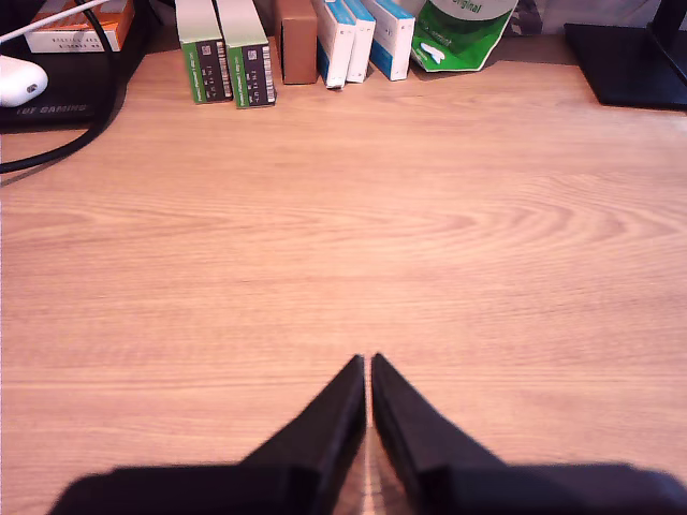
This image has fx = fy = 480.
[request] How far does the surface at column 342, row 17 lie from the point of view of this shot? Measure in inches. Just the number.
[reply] 15.5
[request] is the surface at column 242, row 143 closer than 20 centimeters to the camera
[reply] No
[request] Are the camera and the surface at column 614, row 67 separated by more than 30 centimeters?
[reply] Yes
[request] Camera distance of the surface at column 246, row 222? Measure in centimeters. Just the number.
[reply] 28.6
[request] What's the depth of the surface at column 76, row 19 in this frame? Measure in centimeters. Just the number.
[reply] 39.4
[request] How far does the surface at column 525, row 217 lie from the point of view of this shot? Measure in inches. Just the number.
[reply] 11.7
